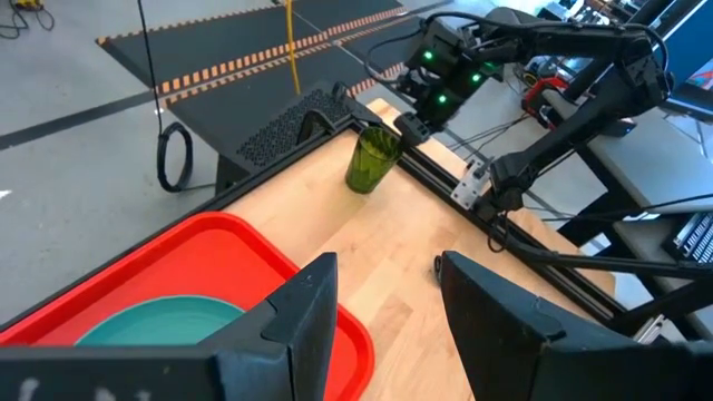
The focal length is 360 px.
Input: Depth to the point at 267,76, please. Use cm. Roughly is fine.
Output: around 209 cm
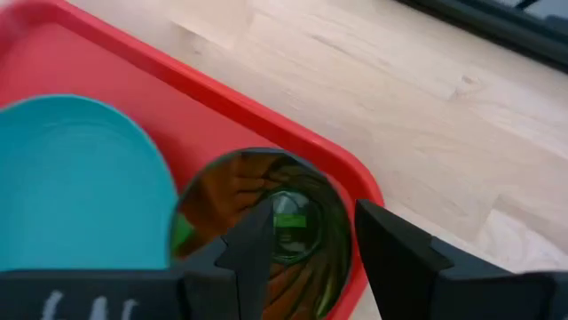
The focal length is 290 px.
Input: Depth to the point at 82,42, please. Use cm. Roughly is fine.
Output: around 31 cm
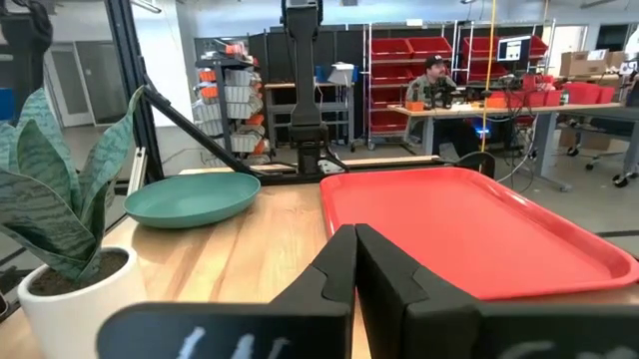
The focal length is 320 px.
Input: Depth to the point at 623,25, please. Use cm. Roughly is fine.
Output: around 468 cm
